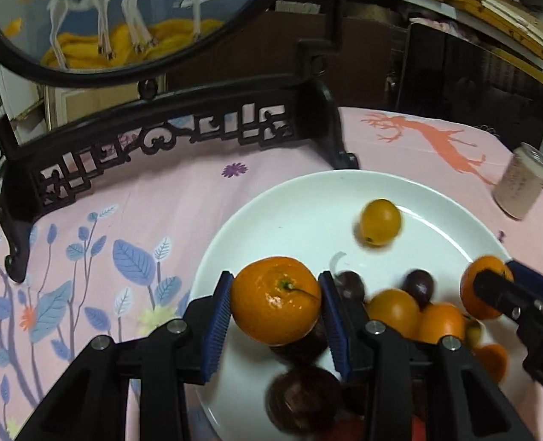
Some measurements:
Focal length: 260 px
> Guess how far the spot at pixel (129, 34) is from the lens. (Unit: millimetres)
The camera is 151 mm from the spot at pixel (129, 34).
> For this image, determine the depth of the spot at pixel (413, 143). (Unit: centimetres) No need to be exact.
It's roughly 34 cm from the lens.
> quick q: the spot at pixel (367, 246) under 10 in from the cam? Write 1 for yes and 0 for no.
1
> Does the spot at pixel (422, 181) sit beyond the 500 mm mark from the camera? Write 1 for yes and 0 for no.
0
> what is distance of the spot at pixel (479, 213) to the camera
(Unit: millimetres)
Roughly 242 mm from the viewpoint.
